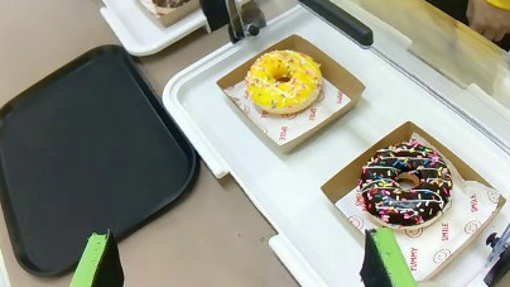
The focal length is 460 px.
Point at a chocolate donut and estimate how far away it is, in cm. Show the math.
Position in the image: (400, 204)
Endpoints: (359, 197), (450, 174)
Apparent size = √((450 − 359)² + (197 − 174)²) = 94 px
Physical size ≈ 9.5 cm
Depth = focal length × physical size ÷ apparent size = 460 × 9.5 ÷ 94 = 46.5 cm
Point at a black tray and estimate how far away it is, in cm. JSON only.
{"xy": [88, 153], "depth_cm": 66.0}
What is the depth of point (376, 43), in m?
0.374
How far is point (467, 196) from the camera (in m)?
0.422
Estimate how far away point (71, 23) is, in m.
0.904
